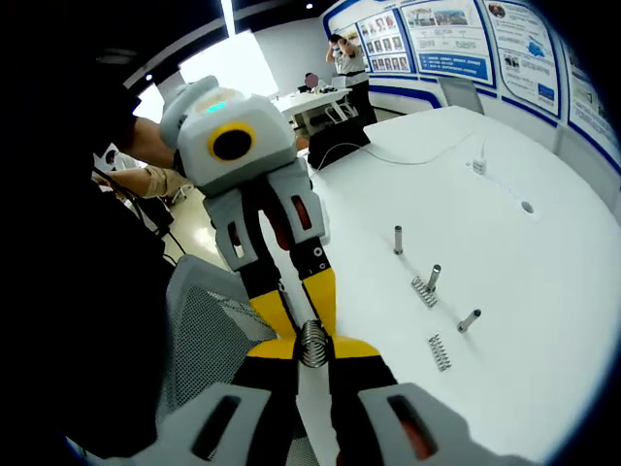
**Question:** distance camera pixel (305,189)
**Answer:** Roughly 5.4 inches.

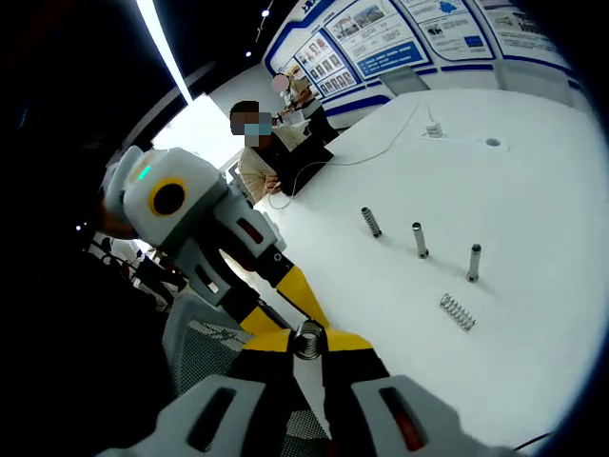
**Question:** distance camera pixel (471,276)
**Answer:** Roughly 6.8 inches.

